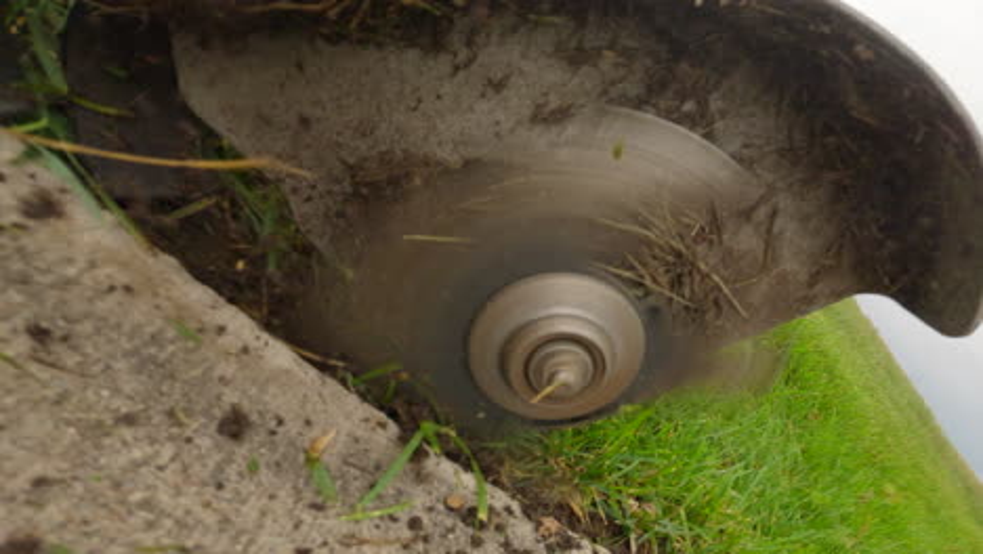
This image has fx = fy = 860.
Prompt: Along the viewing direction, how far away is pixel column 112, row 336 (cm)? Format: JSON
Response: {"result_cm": 24.7}

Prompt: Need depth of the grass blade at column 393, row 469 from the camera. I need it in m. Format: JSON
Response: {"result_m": 0.281}

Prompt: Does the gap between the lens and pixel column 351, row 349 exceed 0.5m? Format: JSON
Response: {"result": false}

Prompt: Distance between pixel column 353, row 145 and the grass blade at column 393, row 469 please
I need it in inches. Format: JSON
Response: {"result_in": 4.2}

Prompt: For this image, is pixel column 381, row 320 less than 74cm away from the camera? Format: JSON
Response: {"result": true}

